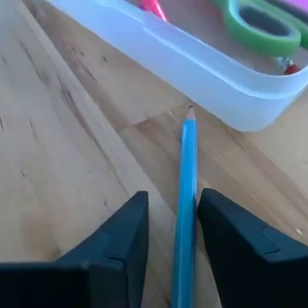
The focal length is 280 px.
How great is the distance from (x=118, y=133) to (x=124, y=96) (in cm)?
1.9

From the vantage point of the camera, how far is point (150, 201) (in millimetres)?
91

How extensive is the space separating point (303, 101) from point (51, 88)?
0.353ft

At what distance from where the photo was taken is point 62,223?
0.270 feet

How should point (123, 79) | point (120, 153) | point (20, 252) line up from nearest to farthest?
point (20, 252) < point (120, 153) < point (123, 79)

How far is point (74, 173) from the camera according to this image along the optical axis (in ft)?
0.300

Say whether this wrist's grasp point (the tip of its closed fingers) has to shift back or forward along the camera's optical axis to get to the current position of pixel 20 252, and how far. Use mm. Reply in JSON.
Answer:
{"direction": "back", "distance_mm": 33}

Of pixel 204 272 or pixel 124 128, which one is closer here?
pixel 204 272

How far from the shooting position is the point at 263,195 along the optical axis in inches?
3.77

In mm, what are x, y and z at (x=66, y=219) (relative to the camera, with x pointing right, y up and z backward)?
(-27, -20, -83)

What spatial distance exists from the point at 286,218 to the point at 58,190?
7.4cm

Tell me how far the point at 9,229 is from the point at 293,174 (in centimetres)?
9.7

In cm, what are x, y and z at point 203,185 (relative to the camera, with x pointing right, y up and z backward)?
(1.7, -1.1, -9.6)

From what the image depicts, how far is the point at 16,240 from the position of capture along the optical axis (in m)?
0.078

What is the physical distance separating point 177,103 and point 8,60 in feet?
0.246

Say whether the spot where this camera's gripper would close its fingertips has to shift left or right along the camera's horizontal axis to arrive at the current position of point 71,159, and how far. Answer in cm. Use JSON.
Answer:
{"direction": "left", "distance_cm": 3.6}

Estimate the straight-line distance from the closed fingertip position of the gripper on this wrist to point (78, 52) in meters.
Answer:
0.079

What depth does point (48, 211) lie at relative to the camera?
84 millimetres

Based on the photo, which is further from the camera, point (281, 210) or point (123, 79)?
point (123, 79)

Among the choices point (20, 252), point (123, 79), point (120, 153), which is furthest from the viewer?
point (123, 79)

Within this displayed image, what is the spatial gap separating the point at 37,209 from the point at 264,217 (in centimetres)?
7.2

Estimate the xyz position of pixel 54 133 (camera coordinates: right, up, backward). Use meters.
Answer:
(-0.036, 0.007, -0.099)

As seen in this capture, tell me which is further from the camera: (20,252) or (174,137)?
(174,137)

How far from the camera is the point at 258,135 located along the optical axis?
11.1 centimetres

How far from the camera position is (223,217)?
0.070 metres

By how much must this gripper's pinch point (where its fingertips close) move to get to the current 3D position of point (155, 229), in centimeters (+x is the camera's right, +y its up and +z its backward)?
(-0.7, -0.4, 2.3)

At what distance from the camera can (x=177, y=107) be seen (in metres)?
0.114
